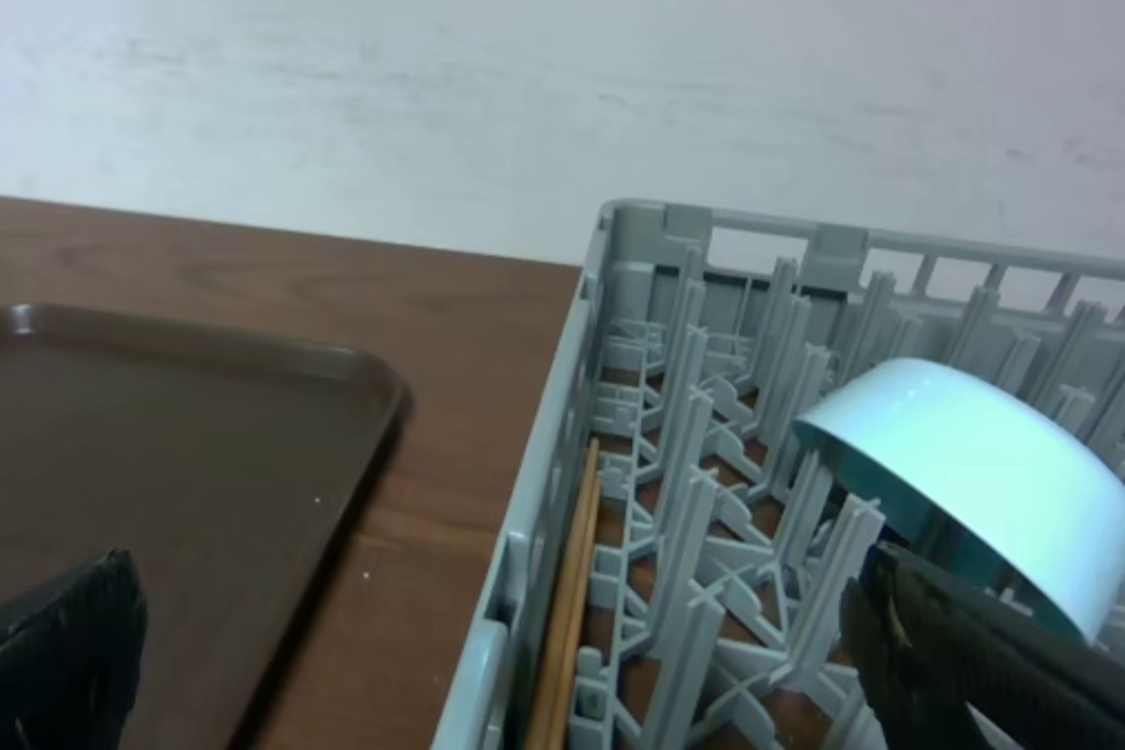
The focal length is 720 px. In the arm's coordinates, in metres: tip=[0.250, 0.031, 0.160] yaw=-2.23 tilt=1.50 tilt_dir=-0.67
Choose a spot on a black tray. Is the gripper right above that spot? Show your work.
Black tray: at (58, 436)
Where the gripper would land: below the image
Error right in the image: about -0.223 m
Error up in the image: about 0.246 m
Image right, in the arm's axes = (cos(yaw), sin(yaw)) = (cos(-2.23), sin(-2.23)) = (-0.612, -0.790)
Image up, in the arm's axes = (-sin(yaw), cos(yaw)) = (0.790, -0.612)
Move = error right * image right + error up * image up = -0.223 * (-0.612, -0.790) + 0.246 * (0.790, -0.612) = (0.331, 0.026) m
Goal = tip + move = (0.250, 0.031) + (0.331, 0.026) = (0.581, 0.057) m
Length of the move = sqrt(0.331^2 + 0.026^2) = 0.332 m
Lined up (within 0.02 m)? 0.332 >= 0.02, so no
